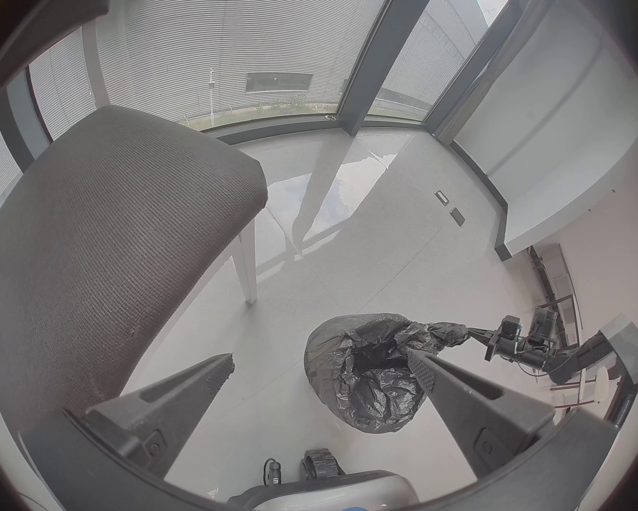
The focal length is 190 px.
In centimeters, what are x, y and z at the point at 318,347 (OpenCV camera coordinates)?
(-0.1, 16.6, 31.5)

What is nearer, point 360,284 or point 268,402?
point 268,402

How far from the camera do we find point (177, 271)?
0.094 metres

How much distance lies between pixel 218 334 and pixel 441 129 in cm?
273.1

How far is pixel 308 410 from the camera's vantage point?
0.420 metres

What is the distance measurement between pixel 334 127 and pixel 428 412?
1.538 meters

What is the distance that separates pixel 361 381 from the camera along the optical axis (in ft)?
1.211

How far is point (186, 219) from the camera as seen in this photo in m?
0.103

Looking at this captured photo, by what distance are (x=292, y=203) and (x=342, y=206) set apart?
213 millimetres

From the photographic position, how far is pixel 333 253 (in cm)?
66.5

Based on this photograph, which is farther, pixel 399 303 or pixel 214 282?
pixel 399 303

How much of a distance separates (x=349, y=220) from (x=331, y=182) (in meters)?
0.212

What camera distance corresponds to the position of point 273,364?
0.452 m

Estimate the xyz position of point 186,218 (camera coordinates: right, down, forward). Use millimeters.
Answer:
(-84, -24, 103)

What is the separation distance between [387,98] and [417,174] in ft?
2.270

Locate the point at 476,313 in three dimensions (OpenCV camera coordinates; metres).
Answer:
(0.837, 0.297, 0.784)

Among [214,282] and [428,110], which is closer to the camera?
[214,282]

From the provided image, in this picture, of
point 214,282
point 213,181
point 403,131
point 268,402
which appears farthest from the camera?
point 403,131

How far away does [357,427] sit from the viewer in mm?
238

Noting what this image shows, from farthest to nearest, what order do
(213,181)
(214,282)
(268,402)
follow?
(214,282), (268,402), (213,181)

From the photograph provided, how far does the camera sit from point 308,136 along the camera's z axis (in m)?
0.946

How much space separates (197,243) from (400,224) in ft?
2.923

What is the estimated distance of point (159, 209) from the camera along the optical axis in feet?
0.322
